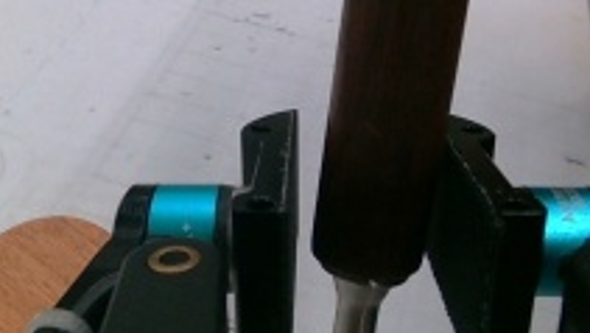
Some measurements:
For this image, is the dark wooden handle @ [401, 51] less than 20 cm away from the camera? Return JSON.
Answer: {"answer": true}
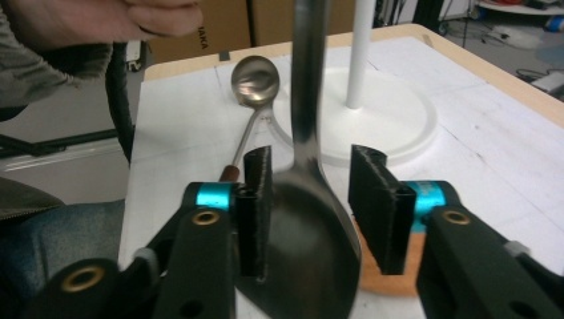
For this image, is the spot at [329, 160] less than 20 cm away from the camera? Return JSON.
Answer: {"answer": false}
